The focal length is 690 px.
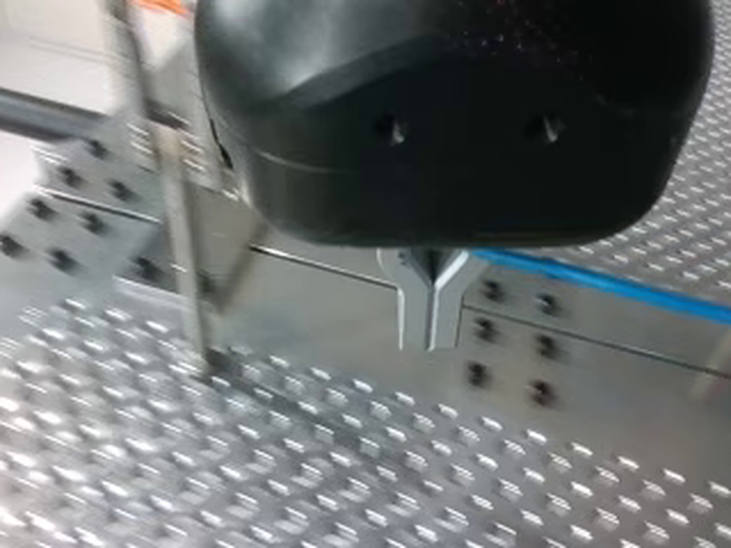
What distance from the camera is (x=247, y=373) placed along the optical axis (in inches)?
12.43

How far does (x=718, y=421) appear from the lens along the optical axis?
32.4 centimetres

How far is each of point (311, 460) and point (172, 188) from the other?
0.406 feet

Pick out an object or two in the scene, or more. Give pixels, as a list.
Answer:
- blue cable (659, 300)

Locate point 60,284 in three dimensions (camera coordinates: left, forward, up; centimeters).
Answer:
(14.8, 34.1, -0.5)

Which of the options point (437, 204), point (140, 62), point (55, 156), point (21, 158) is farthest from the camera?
point (21, 158)

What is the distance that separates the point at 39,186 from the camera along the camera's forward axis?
392mm

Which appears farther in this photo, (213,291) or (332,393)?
(213,291)

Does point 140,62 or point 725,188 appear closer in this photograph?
point 140,62

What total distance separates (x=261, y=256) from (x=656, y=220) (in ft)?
0.807

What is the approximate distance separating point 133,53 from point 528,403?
0.220 m

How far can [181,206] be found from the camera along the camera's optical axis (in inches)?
9.92

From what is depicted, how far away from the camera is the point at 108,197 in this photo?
1.285 feet

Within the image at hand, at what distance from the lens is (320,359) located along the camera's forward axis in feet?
1.069

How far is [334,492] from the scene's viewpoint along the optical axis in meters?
0.278

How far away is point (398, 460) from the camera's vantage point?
11.48 inches

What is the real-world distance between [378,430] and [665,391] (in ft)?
0.474

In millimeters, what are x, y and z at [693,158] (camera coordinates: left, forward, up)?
(-230, 489, 81)
